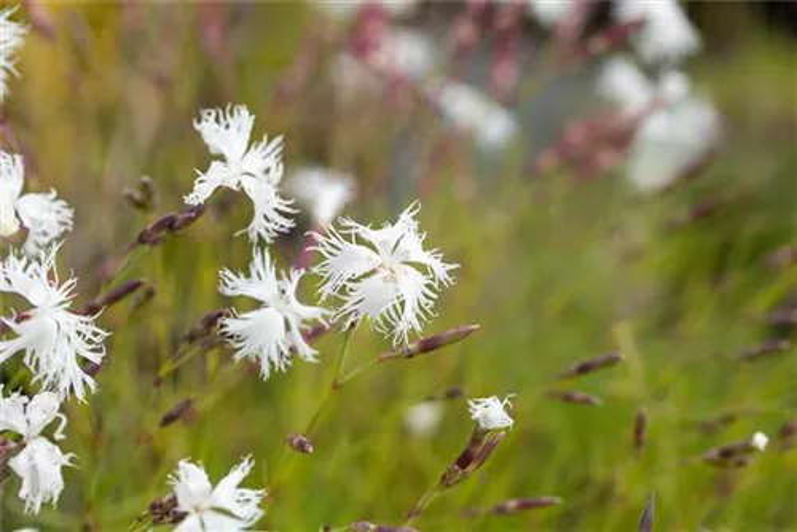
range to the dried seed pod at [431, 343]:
419 mm
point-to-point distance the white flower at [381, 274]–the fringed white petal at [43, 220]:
85 mm
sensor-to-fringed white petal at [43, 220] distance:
432 mm
